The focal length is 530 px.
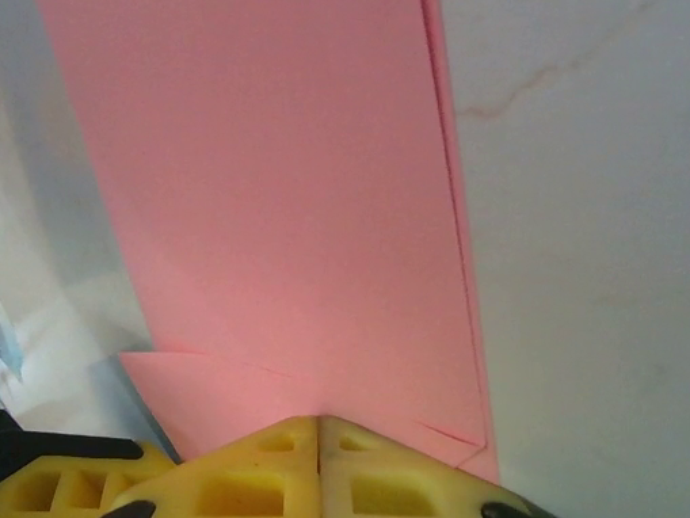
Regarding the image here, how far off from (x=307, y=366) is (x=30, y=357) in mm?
321

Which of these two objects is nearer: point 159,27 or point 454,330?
point 454,330

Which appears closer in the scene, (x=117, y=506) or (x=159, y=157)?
(x=117, y=506)

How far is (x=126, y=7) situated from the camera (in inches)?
3.74

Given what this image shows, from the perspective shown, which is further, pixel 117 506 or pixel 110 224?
pixel 110 224

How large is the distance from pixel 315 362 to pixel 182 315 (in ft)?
0.155

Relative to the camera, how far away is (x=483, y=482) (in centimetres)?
7.0

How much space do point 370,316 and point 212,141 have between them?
4.1 cm

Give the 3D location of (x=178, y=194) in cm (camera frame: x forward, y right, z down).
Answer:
(10.3, -3.3, -1.3)

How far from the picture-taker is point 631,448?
54 millimetres

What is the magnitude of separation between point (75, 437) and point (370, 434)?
9.9 centimetres

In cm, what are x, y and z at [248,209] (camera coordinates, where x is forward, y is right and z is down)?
(8.7, -1.6, -0.8)

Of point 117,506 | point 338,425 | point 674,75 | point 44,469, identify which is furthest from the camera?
point 44,469

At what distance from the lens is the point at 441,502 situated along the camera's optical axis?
0.222ft

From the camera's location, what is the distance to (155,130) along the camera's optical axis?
102 mm

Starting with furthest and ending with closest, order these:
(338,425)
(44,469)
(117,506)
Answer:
(44,469) > (338,425) > (117,506)

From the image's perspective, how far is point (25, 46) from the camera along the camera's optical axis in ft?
0.481

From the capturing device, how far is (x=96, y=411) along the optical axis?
0.236 meters

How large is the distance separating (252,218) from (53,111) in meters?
0.096

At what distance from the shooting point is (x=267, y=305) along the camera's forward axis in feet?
0.305

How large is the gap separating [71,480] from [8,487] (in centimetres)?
1.4

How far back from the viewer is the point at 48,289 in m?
0.227

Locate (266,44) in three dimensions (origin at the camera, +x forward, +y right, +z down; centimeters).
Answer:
(7.1, -1.1, -2.9)
